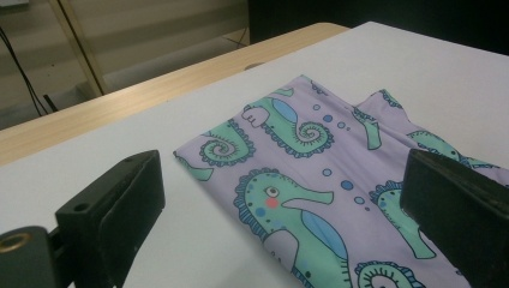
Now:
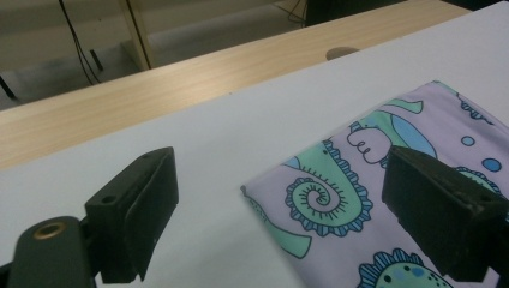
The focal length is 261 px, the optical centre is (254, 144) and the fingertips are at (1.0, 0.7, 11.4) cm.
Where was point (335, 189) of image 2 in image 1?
[232, 144]
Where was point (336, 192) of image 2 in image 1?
[233, 146]
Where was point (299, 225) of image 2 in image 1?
[207, 163]
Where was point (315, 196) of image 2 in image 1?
[218, 148]
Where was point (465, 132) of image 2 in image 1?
[315, 102]
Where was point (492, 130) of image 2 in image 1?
[327, 98]
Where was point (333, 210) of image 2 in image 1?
[229, 154]
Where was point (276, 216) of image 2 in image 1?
[194, 162]
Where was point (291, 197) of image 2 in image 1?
[203, 151]
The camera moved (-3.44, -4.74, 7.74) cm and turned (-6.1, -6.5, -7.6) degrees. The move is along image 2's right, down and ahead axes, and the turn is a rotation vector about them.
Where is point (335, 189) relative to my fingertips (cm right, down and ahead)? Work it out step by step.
In image 1: (232, 144)
Lens distortion: small
Corrected for the turn = (232, 144) rotated by (6.1, 6.5, 7.6) degrees = (264, 115)
Disparity in y = 115 - 189 = -74 px
Pixels from centre = 115 - 144 = -29 px
Depth = (focal length * move down - pixels from centre * move ahead) / disparity = (261 * (-4.74) - (-29) * 7.74) / (-74) = (-1237.14 - (-224.46)) / (-74) = -1012.68 / (-74) = 13.7 cm
Right of the camera = (x - centre x) * depth / focal length = (335 - 254) * 13.7 / 261 = 4.3 cm
Down from the camera = (y - centre y) * depth / focal length = (189 - 144) * 13.7 / 261 = 2.4 cm
Offset = (right, down, depth) - fingertips = (4.3, 2.4, 13.7) - (1.0, 0.7, 11.4) = (3.3, 1.7, 2.3) cm
Is that point where the fingertips would close? no
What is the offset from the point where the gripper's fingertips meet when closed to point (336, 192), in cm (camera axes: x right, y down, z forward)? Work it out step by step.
In image 1: (233, 146)
Lens distortion: small
Corrected for the turn = (233, 146) rotated by (6.1, 6.5, 7.6) degrees = (264, 117)
Disparity in y = 117 - 192 = -75 px
Pixels from centre = 117 - 144 = -27 px
Depth = (focal length * move down - pixels from centre * move ahead) / disparity = (261 * (-4.74) - (-27) * 7.74) / (-75) = (-1237.14 - (-208.98)) / (-75) = -1028.16 / (-75) = 13.7 cm
Right of the camera = (x - centre x) * depth / focal length = (336 - 254) * 13.7 / 261 = 4.3 cm
Down from the camera = (y - centre y) * depth / focal length = (192 - 144) * 13.7 / 261 = 2.5 cm
Offset = (right, down, depth) - fingertips = (4.3, 2.5, 13.7) - (1.0, 0.7, 11.4) = (3.3, 1.8, 2.3) cm
Is that point where the fingertips would close? no
